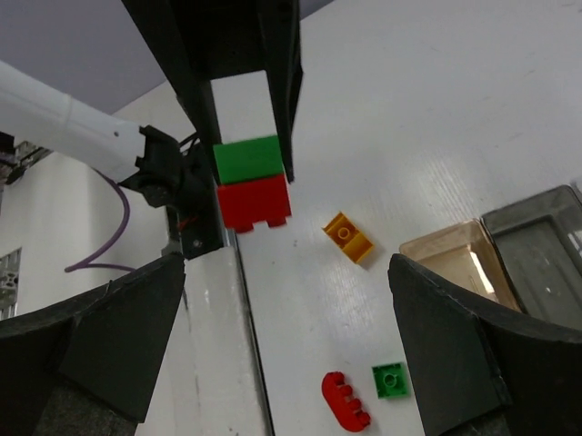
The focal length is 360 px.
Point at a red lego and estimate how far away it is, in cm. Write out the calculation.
Location: (257, 200)
Opposite edges: (221, 211), (287, 198)
Apparent span = √((287 − 221)² + (211 − 198)²) = 67 px
True span ≈ 3.2 cm
Depth = focal length × true span / apparent span = 360 × 3.2 / 67 = 17.2 cm
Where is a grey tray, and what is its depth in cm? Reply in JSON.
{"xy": [536, 232], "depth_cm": 37.2}
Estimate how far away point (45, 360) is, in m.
0.070
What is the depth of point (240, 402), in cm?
44.5
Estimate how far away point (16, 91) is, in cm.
33.9
